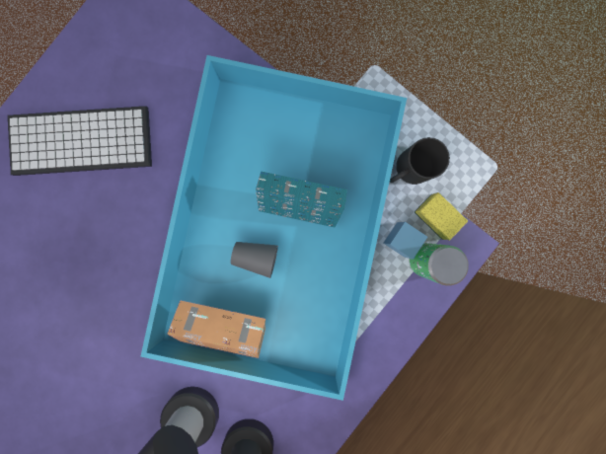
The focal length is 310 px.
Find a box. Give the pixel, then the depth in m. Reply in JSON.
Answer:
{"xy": [300, 199], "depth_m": 0.568}

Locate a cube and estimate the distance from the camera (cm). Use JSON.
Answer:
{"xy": [405, 240], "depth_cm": 61.8}

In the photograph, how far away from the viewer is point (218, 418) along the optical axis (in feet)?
2.18

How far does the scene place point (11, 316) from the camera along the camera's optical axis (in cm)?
67.0

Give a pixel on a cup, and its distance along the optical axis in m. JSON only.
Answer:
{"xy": [255, 258], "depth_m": 0.604}

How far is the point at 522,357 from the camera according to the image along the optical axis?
2.236ft

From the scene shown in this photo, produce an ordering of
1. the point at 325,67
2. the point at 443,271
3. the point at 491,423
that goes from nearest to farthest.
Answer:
the point at 443,271 < the point at 491,423 < the point at 325,67

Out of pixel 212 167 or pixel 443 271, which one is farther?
pixel 212 167

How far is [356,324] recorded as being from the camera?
1.958ft

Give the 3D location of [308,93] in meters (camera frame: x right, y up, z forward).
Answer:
(0.011, 0.284, 0.650)

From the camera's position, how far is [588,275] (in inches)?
56.37

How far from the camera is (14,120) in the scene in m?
0.66

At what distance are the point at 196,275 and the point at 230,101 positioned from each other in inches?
15.28

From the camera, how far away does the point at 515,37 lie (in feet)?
4.71

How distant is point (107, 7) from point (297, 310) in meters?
0.79

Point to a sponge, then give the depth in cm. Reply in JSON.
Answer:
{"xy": [440, 216], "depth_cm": 63.9}

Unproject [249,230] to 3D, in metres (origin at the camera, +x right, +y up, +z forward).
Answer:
(-0.118, -0.007, 0.669)

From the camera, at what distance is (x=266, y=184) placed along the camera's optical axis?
1.869 feet

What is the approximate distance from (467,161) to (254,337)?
22.75 inches

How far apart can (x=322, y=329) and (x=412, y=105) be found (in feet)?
1.73

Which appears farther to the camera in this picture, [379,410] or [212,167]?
[379,410]
